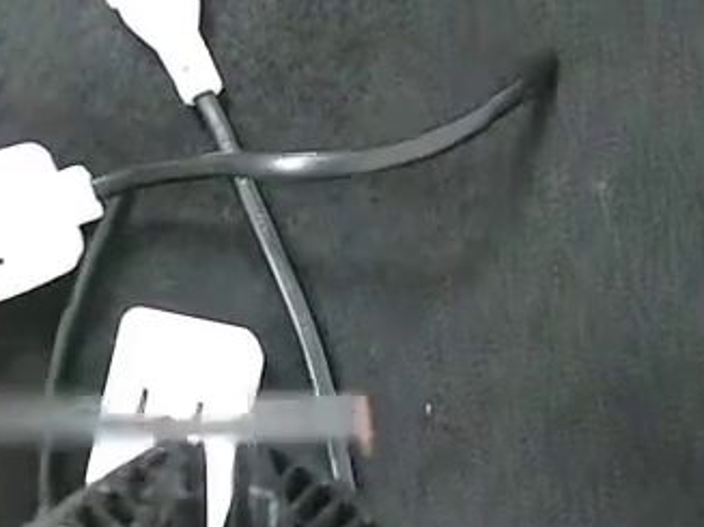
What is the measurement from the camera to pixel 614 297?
210 millimetres

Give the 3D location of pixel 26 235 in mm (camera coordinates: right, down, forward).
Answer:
(-69, -6, 203)

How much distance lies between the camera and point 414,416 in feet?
0.68

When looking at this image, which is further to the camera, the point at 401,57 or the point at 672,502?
the point at 401,57

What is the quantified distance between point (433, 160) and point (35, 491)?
0.378ft

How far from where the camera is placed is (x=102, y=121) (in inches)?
9.04

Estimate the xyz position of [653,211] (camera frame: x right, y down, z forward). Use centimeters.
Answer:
(6.3, -1.1, 21.3)

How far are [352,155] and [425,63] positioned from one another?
0.03 m

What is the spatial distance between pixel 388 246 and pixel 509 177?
0.098ft

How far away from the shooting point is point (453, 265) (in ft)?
0.70

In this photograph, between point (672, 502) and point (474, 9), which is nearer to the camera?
point (672, 502)

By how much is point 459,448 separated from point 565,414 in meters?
0.02

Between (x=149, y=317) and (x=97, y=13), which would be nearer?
(x=149, y=317)

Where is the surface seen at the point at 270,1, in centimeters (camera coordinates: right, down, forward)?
(-1.9, -6.1, 23.3)

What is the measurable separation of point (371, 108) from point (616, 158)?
5.4 cm

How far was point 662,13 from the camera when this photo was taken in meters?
0.22

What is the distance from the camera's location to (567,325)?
0.21 m

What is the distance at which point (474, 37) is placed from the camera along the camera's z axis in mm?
226

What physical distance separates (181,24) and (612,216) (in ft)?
0.35

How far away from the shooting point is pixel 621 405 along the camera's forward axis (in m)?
0.20

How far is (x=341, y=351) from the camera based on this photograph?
0.696 feet
